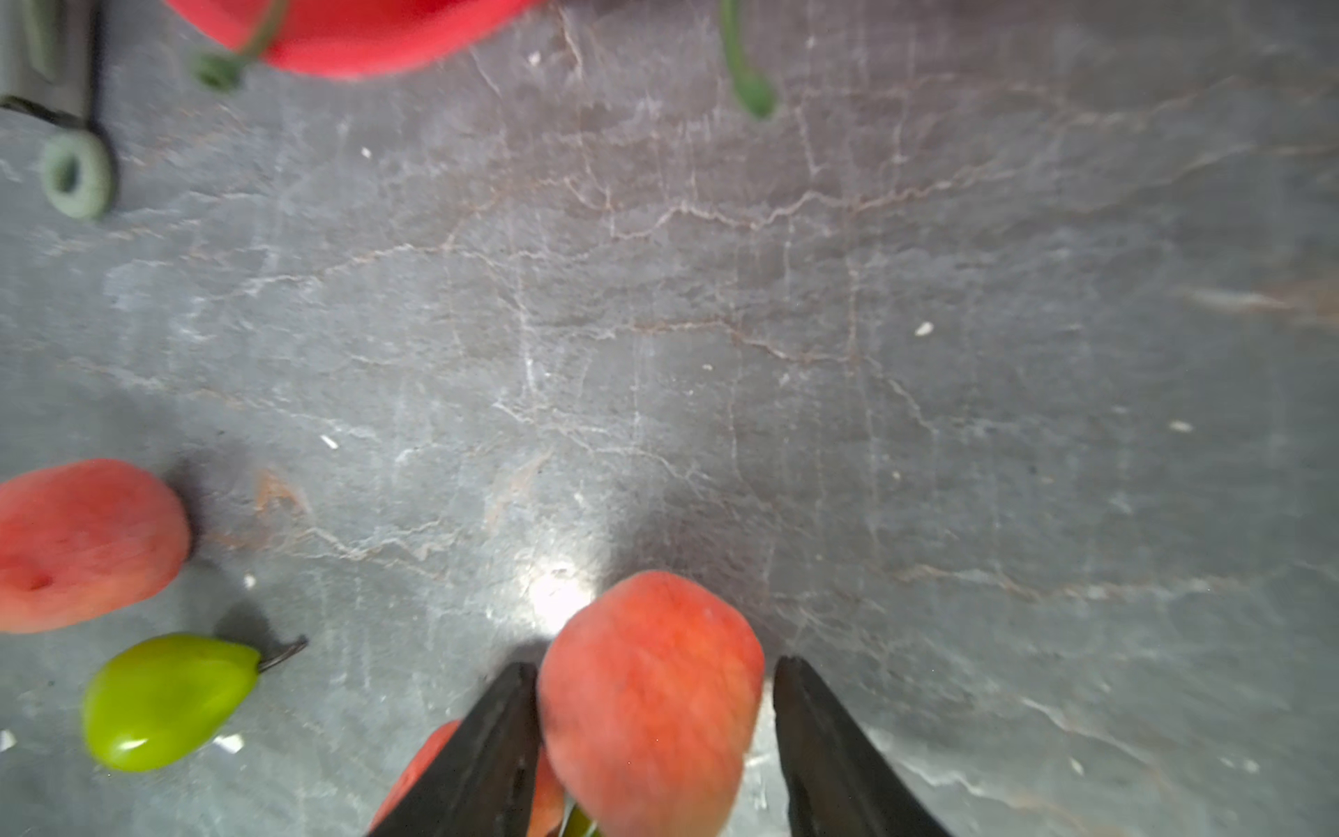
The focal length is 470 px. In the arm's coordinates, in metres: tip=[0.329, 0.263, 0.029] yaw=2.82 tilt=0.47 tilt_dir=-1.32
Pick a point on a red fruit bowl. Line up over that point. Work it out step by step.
Red fruit bowl: at (341, 39)
Where the gripper would land: (649, 684)
Gap right in the picture ~ -0.031 m
Gap up in the picture ~ 0.099 m
Picture right, in the arm's axes = (cos(yaw), sin(yaw)) = (cos(2.82), sin(2.82)) = (-0.949, 0.316)
Picture up, in the arm's axes = (-sin(yaw), cos(yaw)) = (-0.316, -0.949)
Move = gap right * picture right + gap up * picture up = -0.031 * (-0.949, 0.316) + 0.099 * (-0.316, -0.949) = (-0.002, -0.104) m
Goal = tip + move = (0.329, 0.263) + (-0.002, -0.104) = (0.327, 0.159) m
Distance to move = sqrt((-0.002)**2 + (-0.104)**2) = 0.104 m
Lined up before the move (within 0.02 m)? 0.104 >= 0.02, so no
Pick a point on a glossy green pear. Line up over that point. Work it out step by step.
Glossy green pear: at (164, 692)
Where the gripper would land: (649, 684)
Gap right in the picture ~ -0.131 m
Gap up in the picture ~ -0.019 m
Picture right, in the arm's axes = (cos(yaw), sin(yaw)) = (cos(2.82), sin(2.82)) = (-0.949, 0.316)
Picture up, in the arm's axes = (-sin(yaw), cos(yaw)) = (-0.316, -0.949)
Move = gap right * picture right + gap up * picture up = -0.131 * (-0.949, 0.316) + (-0.019) * (-0.316, -0.949) = (0.130, -0.023) m
Goal = tip + move = (0.329, 0.263) + (0.130, -0.023) = (0.459, 0.240) m
Distance to move = sqrt(0.130**2 + (-0.023)**2) = 0.132 m
Lined up before the move (within 0.02 m)? 0.132 >= 0.02, so no
